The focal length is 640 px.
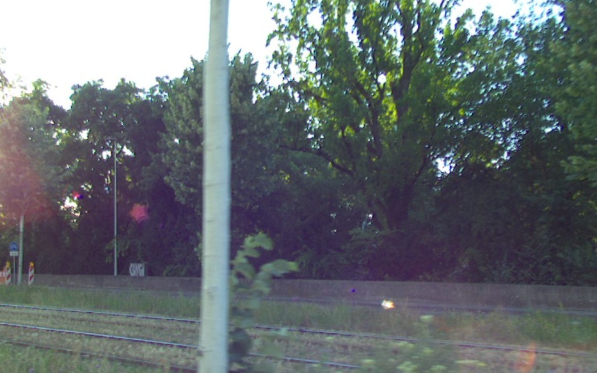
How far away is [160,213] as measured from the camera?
3505cm

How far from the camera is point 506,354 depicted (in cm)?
924

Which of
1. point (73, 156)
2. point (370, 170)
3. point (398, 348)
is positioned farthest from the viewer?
point (73, 156)

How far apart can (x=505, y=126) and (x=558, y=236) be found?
4663 mm

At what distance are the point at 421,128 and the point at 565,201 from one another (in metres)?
5.92

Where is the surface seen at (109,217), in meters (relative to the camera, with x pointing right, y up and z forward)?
(-12.06, -1.91, 39.52)

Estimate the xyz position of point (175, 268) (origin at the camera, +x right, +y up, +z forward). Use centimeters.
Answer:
(-671, -431, 3410)

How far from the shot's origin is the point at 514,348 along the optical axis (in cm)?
994

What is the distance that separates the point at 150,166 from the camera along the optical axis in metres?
32.1

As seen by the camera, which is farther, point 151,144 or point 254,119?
point 151,144

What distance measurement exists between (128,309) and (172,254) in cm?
1919

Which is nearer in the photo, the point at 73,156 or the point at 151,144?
the point at 151,144

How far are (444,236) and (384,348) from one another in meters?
17.1

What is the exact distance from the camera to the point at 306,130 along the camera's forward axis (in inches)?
1151

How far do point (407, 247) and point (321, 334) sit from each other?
57.7ft

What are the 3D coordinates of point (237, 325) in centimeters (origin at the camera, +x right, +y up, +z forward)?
(-126, -276, 1286)

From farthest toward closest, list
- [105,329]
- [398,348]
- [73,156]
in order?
[73,156] → [105,329] → [398,348]

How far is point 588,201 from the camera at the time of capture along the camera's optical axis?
24.5 meters

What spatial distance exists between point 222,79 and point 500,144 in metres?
22.0

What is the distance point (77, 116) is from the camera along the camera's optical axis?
38.8 metres

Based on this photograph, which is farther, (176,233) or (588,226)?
(176,233)

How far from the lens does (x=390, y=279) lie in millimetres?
27728

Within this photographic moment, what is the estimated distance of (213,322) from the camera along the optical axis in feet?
44.6
